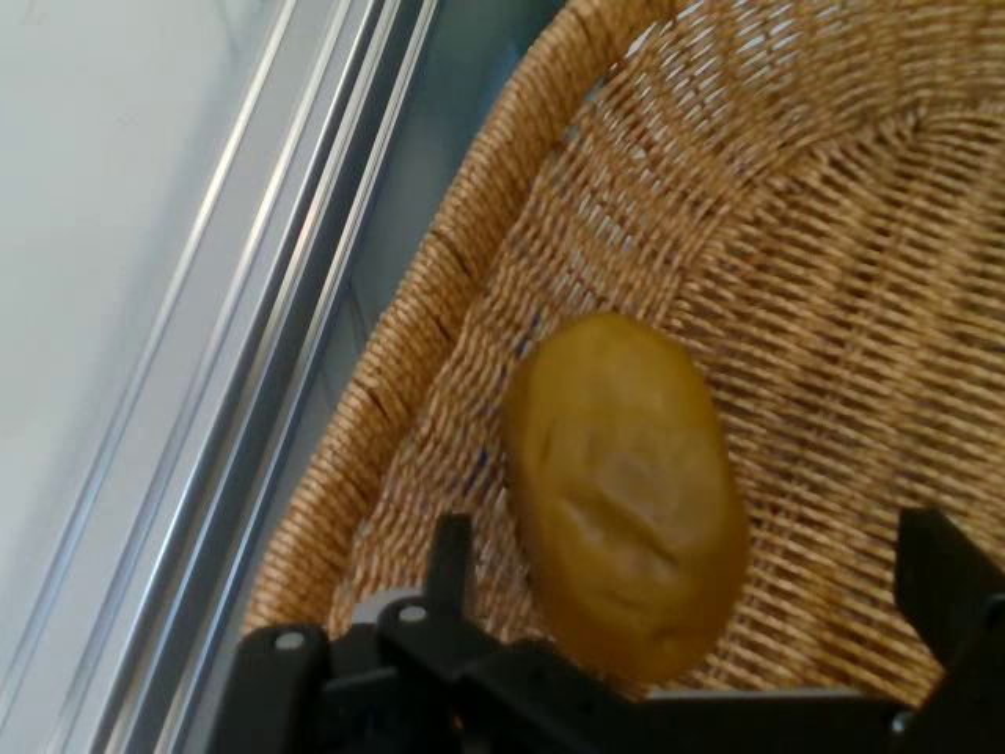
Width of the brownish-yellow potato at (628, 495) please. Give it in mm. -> 55 millimeters.
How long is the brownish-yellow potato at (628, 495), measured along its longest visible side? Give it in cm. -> 8.9 centimeters.
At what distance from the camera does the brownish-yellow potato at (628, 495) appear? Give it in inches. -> 8.5 inches.
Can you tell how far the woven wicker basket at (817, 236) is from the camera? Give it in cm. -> 28.2 centimeters.
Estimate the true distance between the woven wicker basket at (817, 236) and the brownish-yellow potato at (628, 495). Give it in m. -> 0.114 meters.
